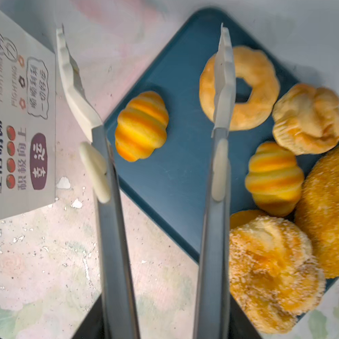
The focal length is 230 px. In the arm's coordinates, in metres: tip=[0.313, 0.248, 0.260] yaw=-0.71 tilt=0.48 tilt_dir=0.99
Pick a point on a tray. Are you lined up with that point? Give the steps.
Tray: at (175, 175)
Spot straight below the gripper: (170, 209)
Gap right in the image ≈ 0.009 m
Gap up in the image ≈ 0.047 m
Image right, in the arm's axes = (cos(yaw), sin(yaw)) = (cos(-0.71), sin(-0.71)) = (0.758, -0.652)
Image up, in the arm's axes = (-sin(yaw), cos(yaw)) = (0.652, 0.758)
Move = gap right * image right + gap up * image up = 0.009 * (0.758, -0.652) + 0.047 * (0.652, 0.758) = (0.037, 0.030) m
New position = tip + move = (0.313, 0.248) + (0.037, 0.030) = (0.350, 0.278) m
Length of the move = sqrt(0.037^2 + 0.030^2) = 0.048 m
Lined up (within 0.02 m)? 0.048 >= 0.02, so no
